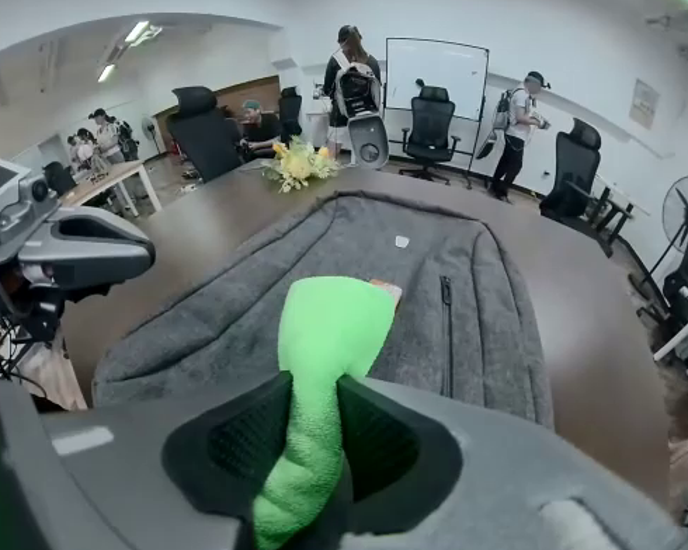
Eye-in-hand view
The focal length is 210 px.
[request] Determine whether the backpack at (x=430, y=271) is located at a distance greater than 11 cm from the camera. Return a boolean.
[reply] True
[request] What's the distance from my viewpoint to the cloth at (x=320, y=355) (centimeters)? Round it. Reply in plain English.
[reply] Depth: 10 cm.
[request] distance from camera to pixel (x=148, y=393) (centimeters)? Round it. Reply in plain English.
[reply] Close to 9 cm.
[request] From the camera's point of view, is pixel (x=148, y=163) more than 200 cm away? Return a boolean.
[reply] True
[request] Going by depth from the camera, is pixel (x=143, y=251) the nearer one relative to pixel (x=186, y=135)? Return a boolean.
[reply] True
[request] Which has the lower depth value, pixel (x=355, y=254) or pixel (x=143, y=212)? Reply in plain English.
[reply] Pixel (x=355, y=254) is nearer.
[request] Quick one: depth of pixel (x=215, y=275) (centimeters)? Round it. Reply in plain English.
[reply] The camera is 17 cm from pixel (x=215, y=275).
